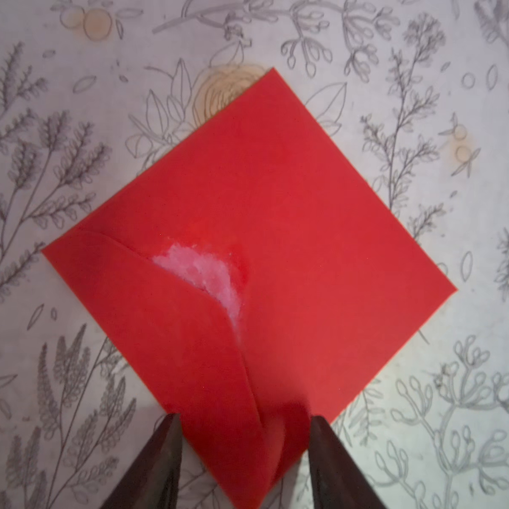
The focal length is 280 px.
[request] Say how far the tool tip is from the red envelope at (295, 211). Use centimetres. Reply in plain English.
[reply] From the fingertips, the distance to the red envelope at (295, 211) comes to 7.0 cm.
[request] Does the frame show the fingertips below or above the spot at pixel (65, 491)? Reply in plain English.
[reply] The fingertips appear above the spot at pixel (65, 491) in the frame.
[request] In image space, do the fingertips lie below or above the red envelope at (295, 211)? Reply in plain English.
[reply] In the image, the fingertips are below the red envelope at (295, 211).
